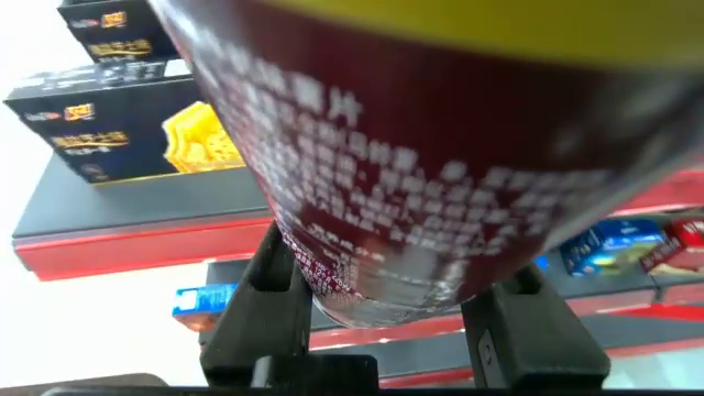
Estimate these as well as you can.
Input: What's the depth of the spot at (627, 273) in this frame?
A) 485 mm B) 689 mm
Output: B) 689 mm
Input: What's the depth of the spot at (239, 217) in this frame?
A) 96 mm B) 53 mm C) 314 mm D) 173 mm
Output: C) 314 mm
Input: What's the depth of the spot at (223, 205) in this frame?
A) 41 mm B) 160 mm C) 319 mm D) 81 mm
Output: C) 319 mm
